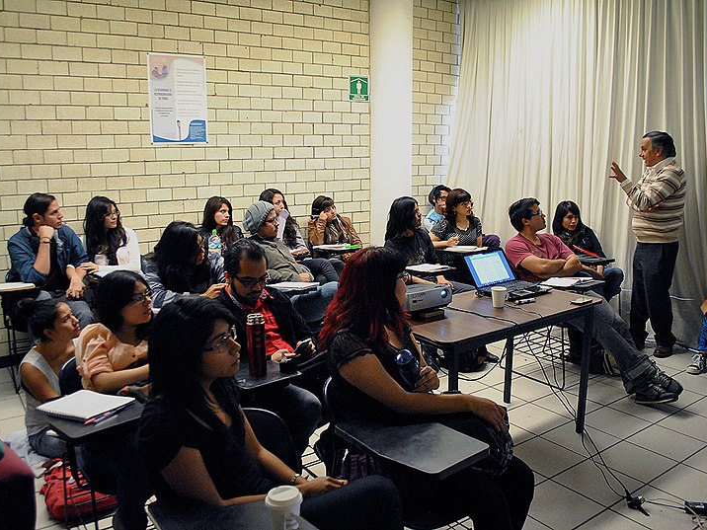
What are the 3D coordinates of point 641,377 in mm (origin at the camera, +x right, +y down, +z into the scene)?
(1928, 754, 4104)

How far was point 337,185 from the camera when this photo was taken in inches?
264

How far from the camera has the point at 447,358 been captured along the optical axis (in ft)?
9.32

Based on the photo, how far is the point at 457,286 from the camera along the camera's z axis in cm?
507

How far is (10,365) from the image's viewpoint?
4983 millimetres

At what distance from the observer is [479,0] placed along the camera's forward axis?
6.99 metres

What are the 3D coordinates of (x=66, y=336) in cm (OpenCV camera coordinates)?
(-138, 34, 294)

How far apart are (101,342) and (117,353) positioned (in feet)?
0.27

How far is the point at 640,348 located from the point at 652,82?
237cm

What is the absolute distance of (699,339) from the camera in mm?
5017

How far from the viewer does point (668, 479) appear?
3.17 metres

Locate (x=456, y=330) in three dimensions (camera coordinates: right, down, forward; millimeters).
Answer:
(504, 319, 2992)

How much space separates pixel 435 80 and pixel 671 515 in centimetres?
552

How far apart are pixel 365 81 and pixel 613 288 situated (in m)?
3.40

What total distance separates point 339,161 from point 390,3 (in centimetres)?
172

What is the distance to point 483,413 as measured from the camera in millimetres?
2254

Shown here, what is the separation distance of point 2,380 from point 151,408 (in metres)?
3.70

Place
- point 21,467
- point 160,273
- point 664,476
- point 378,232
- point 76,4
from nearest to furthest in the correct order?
1. point 21,467
2. point 664,476
3. point 160,273
4. point 76,4
5. point 378,232

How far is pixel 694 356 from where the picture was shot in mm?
4962

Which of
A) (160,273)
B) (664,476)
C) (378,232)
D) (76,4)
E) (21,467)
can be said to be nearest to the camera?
(21,467)

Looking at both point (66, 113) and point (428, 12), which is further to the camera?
point (428, 12)

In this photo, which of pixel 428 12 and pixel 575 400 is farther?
pixel 428 12
